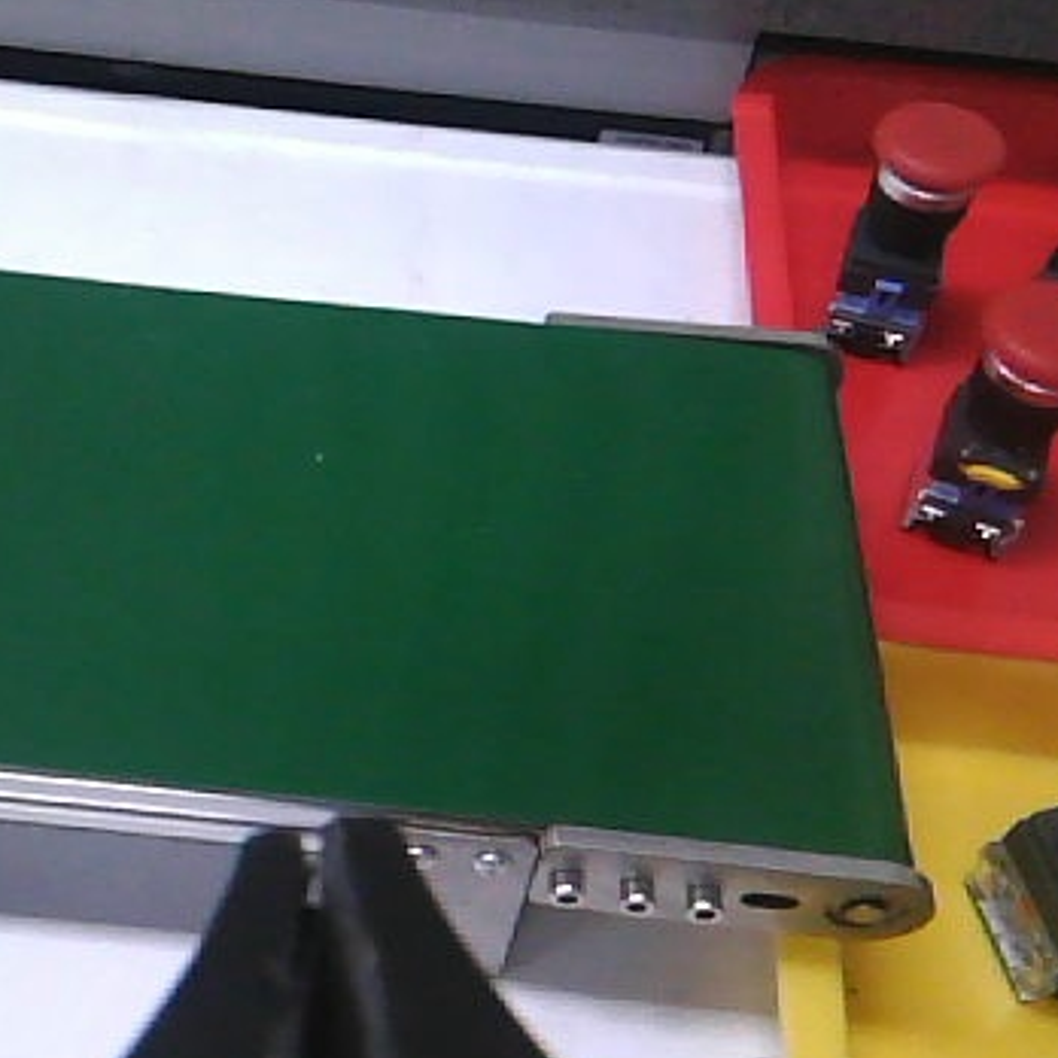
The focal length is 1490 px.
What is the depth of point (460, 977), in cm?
8.9
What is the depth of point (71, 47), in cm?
56.6
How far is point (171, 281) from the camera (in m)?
0.507
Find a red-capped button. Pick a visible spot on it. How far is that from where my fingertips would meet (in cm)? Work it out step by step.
Where the fingertips would meet: at (354, 944), depth ≈ 11.7 cm
Red-capped button: at (937, 144), depth ≈ 43.9 cm
Ahead = object depth − fingertip depth = 43.9 − 11.7 = 32.2 cm
Right of the fingertips ≈ 17.8 cm
Down from the fingertips ≈ -14.5 cm
Distance = √(ahead² + right² + down²) = √(32.2² + 17.8² + (-14.5)²) = 39.5 cm
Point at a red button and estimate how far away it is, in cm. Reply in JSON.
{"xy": [1050, 332], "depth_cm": 39.2}
